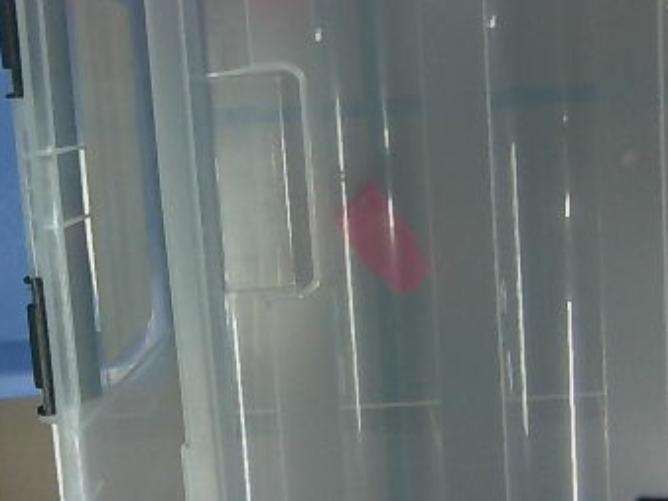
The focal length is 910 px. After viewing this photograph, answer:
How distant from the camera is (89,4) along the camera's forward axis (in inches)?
13.56

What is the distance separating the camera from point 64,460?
1.073 feet

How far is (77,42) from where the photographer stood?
0.332m

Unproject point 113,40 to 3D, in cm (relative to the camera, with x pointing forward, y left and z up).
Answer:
(37.0, 9.1, 8.7)

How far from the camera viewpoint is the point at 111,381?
36.3 centimetres

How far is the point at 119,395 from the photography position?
1.221 ft

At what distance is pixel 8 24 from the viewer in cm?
30.5

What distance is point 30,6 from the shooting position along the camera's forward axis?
0.300 m

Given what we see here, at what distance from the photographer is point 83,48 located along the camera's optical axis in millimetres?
337

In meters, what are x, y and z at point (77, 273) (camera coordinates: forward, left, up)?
(0.329, 0.093, -0.008)

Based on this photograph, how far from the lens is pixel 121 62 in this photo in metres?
0.382
